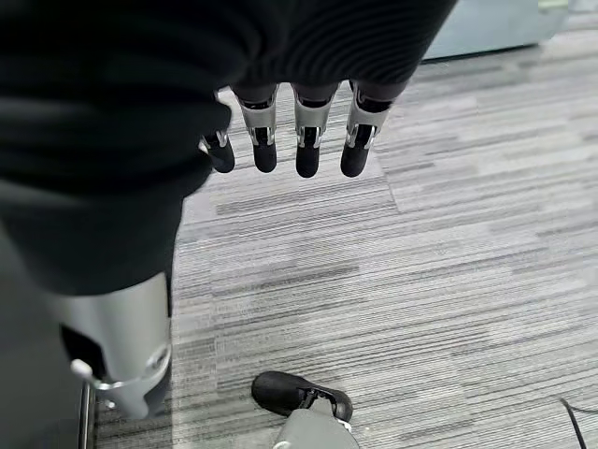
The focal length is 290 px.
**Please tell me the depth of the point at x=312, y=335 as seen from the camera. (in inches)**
approximately 23 inches

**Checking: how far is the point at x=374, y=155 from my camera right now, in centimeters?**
approximately 74 centimeters

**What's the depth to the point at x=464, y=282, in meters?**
approximately 0.60 meters

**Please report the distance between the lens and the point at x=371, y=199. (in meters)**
approximately 0.69 meters

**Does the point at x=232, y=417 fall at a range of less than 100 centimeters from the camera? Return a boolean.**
true

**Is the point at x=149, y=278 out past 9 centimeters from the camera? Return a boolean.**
false

